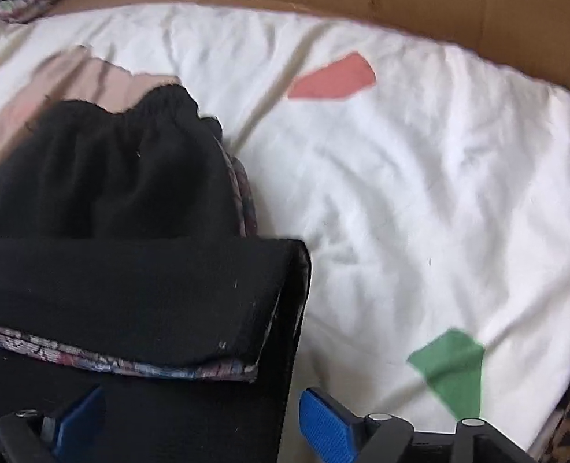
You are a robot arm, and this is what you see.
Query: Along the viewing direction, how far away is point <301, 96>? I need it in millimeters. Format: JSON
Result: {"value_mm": 333}
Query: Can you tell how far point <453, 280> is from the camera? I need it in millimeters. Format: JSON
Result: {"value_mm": 239}
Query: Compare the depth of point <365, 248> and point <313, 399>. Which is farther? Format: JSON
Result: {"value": "point <365, 248>"}
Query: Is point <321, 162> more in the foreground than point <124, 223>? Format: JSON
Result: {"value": false}
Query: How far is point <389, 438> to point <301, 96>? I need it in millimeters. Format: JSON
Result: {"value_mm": 293}
